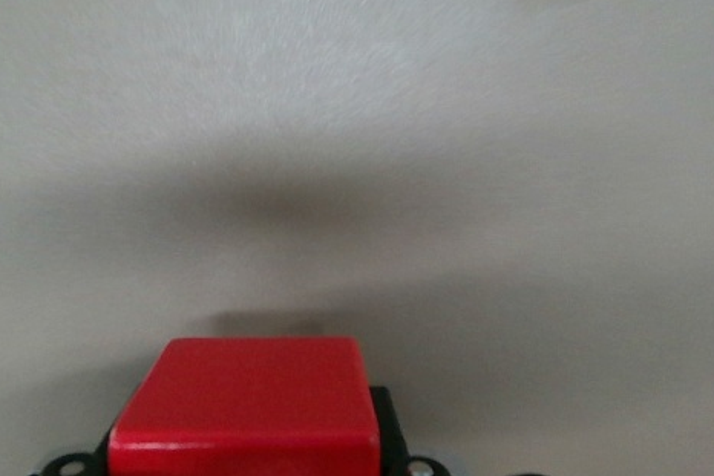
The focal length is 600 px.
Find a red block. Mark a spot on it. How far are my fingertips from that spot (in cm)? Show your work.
Where the fingertips would meet: pixel (261, 416), depth: about 16.4 cm
Red block: pixel (244, 444), depth: about 10.9 cm
Ahead = object depth - fingertip depth = 10.9 - 16.4 = -5.5 cm
Right of the fingertips: about 0.0 cm
Down from the fingertips: about -1.6 cm
Distance = sqrt(ahead^2 + right^2 + down^2) = sqrt((-5.5)^2 + 0.0^2 + (-1.6)^2) = 5.7 cm
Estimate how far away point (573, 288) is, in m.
0.181
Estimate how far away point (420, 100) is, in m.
0.175
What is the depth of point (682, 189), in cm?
17.7
